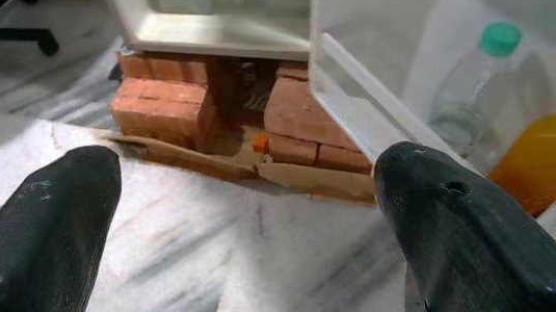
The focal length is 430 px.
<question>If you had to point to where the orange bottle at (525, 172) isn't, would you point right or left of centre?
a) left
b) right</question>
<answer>a)</answer>
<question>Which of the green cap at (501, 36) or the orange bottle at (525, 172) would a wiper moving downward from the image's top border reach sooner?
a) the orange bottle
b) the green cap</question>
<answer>b)</answer>
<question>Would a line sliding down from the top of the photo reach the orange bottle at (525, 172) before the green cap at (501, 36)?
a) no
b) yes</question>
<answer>a)</answer>
